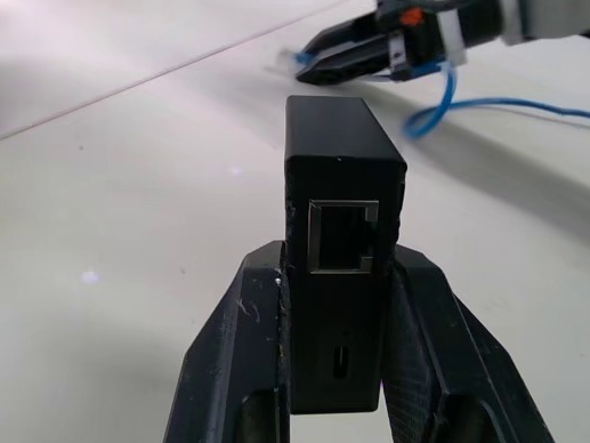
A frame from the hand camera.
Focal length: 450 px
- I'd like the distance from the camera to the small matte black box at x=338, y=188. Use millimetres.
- Close to 76mm.
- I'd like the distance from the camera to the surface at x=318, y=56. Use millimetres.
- Close to 309mm.
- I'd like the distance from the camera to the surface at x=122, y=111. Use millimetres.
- Close to 239mm.
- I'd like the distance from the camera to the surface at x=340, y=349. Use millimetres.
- Close to 85mm.
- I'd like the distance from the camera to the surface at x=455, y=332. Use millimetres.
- Close to 67mm.
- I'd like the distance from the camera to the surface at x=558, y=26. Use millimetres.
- Close to 256mm.
